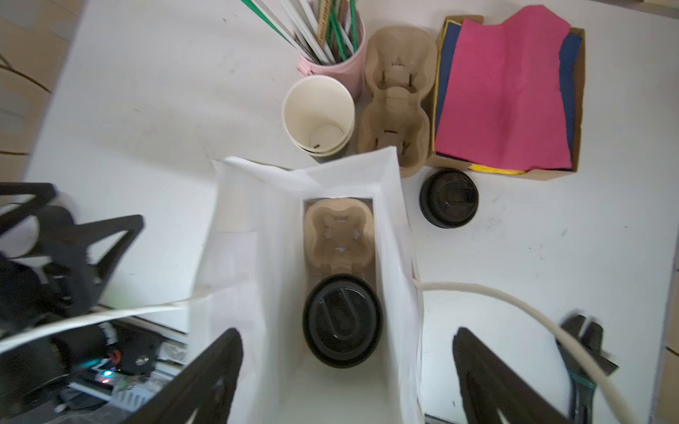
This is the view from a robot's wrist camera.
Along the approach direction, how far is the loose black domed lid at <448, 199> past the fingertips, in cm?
about 27.2 centimeters
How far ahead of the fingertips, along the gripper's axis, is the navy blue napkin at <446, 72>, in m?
about 0.348 meters
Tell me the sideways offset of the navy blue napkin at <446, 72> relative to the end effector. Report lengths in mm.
right: 151 millimeters
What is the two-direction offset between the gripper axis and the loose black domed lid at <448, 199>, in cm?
right: 15.8 centimeters / down: 6.4 centimeters
